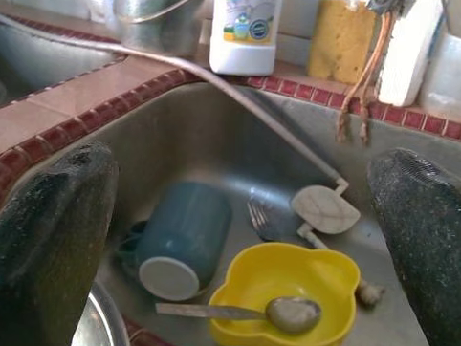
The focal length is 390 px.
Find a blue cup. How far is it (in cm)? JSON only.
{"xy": [178, 251], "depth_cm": 34.2}
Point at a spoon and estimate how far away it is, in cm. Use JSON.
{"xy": [293, 315], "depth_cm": 32.5}
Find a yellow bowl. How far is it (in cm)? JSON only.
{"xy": [266, 272], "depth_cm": 36.0}
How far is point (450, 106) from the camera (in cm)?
39.6
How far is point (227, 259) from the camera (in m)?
0.401
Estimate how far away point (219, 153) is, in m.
0.494
